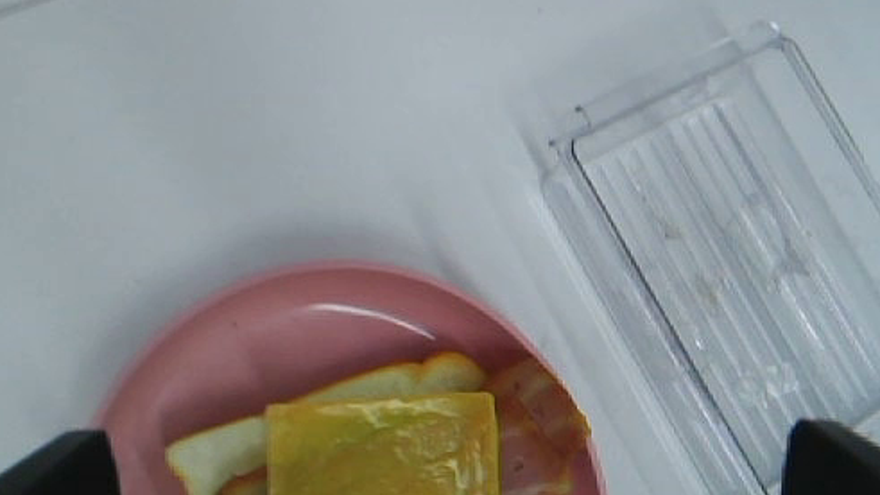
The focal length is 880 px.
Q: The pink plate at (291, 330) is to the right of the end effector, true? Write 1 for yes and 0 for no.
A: 0
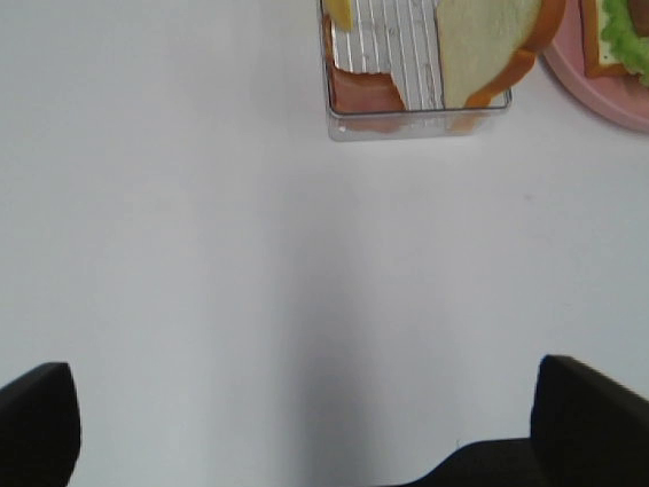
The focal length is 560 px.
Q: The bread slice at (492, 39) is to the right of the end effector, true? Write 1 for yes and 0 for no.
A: 1
